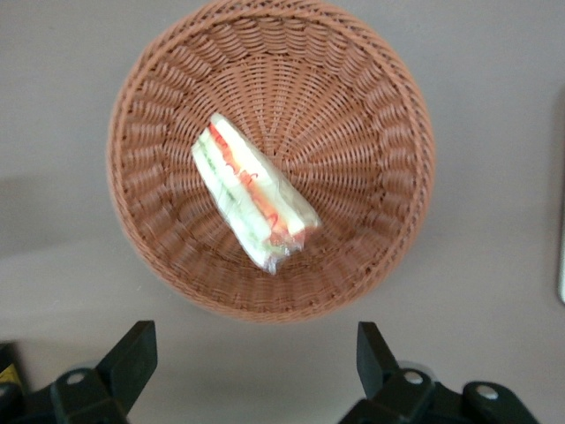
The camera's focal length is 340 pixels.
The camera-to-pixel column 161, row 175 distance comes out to 34.9cm.
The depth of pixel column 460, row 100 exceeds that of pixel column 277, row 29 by 4.5cm.
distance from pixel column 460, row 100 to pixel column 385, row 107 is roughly 9.1cm
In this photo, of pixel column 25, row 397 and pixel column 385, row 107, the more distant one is pixel column 385, row 107.
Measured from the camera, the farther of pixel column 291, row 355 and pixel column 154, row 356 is pixel column 291, row 355.
